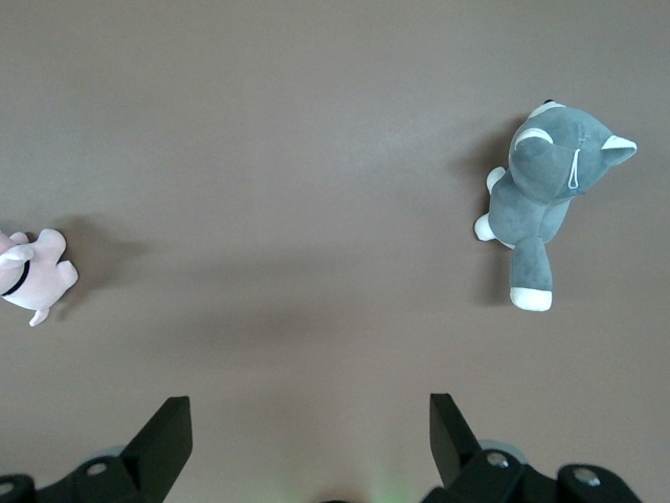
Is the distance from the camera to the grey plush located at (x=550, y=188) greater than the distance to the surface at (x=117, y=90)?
No
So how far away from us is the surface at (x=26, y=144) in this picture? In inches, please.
24.0 inches
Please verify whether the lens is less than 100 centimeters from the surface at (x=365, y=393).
Yes
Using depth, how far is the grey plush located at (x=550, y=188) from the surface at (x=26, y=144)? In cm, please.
74.5 centimeters
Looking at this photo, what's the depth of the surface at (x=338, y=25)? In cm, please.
58.2 centimeters
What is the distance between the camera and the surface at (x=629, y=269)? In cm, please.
63.3 centimeters
